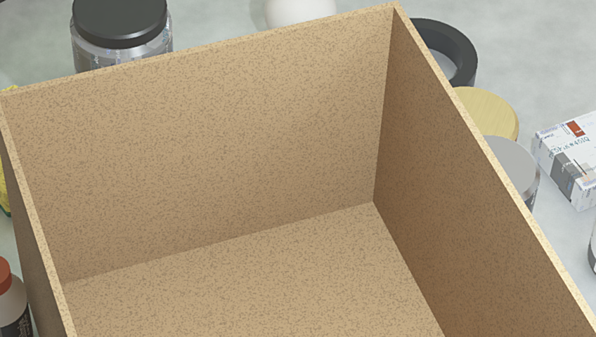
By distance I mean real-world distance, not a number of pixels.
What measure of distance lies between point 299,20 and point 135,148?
283 mm

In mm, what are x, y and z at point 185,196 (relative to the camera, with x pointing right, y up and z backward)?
(-87, -22, -1105)

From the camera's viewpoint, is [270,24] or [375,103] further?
[270,24]

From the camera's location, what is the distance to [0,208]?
1.182m

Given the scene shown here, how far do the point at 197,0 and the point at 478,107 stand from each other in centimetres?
30.4

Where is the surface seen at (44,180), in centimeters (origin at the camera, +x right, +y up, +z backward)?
(-18.4, -0.8, -103.5)

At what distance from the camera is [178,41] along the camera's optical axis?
1.323m

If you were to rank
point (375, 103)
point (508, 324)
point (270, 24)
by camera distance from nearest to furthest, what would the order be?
point (508, 324)
point (375, 103)
point (270, 24)

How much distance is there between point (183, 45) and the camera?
51.98 inches

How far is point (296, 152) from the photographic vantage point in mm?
1114

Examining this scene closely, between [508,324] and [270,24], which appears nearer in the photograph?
[508,324]

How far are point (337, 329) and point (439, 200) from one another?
0.141 m

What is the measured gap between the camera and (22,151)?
1.005 metres

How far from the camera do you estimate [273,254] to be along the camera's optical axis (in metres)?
1.155

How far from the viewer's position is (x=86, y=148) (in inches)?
40.41

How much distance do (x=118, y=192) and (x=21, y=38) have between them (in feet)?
1.006

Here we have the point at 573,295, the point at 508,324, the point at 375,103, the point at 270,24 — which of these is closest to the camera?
the point at 573,295

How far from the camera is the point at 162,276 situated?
3.729ft

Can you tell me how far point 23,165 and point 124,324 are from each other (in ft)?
0.535

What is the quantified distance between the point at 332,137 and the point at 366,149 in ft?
0.132

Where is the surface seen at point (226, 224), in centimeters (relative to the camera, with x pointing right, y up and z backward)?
(-5.7, -4.5, -114.8)

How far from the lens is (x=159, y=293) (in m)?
1.125
